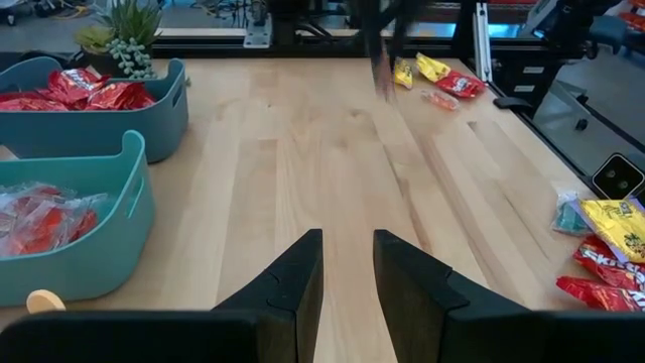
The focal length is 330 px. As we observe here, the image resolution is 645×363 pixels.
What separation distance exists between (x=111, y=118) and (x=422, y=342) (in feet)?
1.192

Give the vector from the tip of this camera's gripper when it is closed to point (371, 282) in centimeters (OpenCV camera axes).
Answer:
(3.0, 6.6, 17.4)

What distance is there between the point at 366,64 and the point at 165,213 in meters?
0.472

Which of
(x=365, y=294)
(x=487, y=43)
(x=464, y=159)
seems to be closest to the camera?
(x=365, y=294)

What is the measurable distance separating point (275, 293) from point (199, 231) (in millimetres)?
281

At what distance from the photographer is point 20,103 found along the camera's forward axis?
13.46 inches

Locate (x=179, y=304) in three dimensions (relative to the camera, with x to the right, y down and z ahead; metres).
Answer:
(-0.117, 0.096, 0.262)

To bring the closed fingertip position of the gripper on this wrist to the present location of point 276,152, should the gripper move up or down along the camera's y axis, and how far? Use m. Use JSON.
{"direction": "up", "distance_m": 0.060}

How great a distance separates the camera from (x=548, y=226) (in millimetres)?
340

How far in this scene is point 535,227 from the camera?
0.338 m

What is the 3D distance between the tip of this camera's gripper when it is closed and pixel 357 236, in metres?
0.215

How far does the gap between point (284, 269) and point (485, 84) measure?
2.032ft

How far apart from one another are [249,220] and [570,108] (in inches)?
108.73

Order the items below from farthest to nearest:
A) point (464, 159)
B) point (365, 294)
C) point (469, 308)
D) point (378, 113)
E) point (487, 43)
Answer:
1. point (487, 43)
2. point (378, 113)
3. point (464, 159)
4. point (365, 294)
5. point (469, 308)

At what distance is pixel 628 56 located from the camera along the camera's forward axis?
3.128m

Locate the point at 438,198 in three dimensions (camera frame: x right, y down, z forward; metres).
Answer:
(0.127, 0.015, 0.365)

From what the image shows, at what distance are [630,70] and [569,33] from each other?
3186mm

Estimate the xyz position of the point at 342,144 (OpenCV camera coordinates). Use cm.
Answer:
(2.2, -5.4, 43.6)

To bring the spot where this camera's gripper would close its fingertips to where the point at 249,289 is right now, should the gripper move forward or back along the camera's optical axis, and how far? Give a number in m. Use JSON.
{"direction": "back", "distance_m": 0.045}

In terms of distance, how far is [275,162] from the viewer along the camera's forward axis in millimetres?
401

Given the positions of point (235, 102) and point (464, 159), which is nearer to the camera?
point (464, 159)

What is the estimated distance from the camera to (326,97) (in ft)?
1.740

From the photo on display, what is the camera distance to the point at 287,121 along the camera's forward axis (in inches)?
18.66

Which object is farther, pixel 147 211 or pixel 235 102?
pixel 235 102

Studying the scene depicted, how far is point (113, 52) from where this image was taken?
19.13 inches

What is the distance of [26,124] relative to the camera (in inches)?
12.79

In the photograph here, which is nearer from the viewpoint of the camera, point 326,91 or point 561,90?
point 326,91
